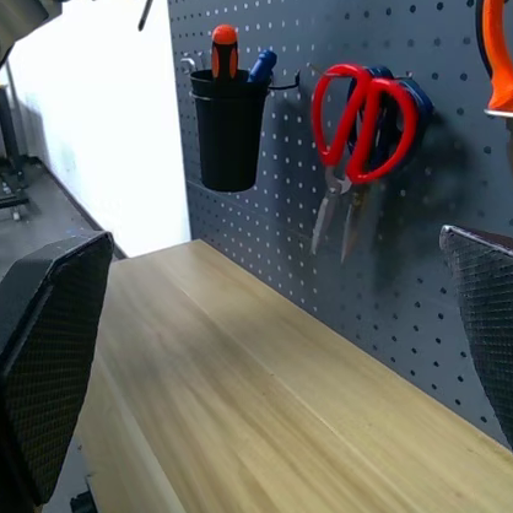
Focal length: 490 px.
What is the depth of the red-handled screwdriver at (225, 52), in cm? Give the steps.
Physical size ≈ 4.8 cm
Edges: (225, 25), (225, 80)
Size in pixels = 80 − 25 = 55 px
Distance = focal length × physical size / size in pixels = 490 × 4.8 / 55 = 42.8 cm
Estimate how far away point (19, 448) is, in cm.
6.3
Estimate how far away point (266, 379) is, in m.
0.473
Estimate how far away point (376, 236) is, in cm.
44.1
